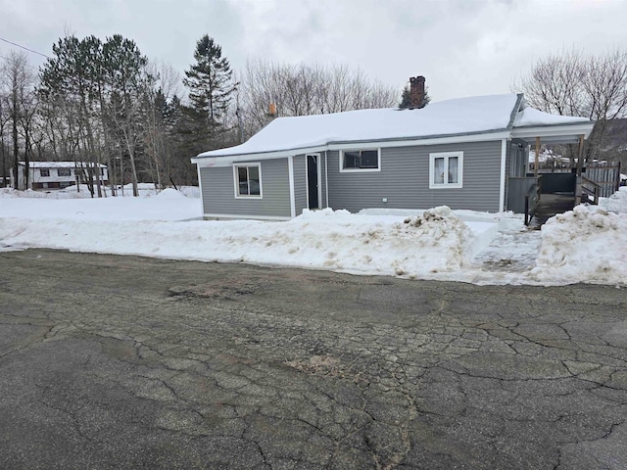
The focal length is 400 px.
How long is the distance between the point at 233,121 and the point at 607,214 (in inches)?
1436

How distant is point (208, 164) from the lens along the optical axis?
53.9 ft

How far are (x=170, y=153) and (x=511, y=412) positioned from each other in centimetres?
4172

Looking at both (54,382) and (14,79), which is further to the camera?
(14,79)

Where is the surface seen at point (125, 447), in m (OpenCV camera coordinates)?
(-1.23, 1.39, 2.62)

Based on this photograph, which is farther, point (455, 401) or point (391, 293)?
point (391, 293)

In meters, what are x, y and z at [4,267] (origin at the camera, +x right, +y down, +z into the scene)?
(-6.93, 0.74, 8.97)

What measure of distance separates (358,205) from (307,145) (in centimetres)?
314

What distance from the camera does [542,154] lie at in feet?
131

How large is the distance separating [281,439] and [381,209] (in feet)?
43.8

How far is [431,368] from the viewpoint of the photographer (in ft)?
11.6

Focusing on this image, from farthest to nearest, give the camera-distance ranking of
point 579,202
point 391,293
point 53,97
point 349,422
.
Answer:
point 53,97, point 579,202, point 391,293, point 349,422

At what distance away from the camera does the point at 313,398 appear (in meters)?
3.12

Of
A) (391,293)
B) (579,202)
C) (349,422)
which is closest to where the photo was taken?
(349,422)

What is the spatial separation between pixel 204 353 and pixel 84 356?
4.02ft

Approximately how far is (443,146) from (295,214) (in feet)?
19.1

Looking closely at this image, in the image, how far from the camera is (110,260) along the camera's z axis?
31.2 feet

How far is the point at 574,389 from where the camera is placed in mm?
3133

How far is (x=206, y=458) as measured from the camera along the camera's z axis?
97.3 inches

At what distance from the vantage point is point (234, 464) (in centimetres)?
241

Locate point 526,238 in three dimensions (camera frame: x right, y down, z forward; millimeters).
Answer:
(5227, 84, 9812)

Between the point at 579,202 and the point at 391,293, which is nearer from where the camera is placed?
the point at 391,293

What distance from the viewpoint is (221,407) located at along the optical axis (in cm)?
303
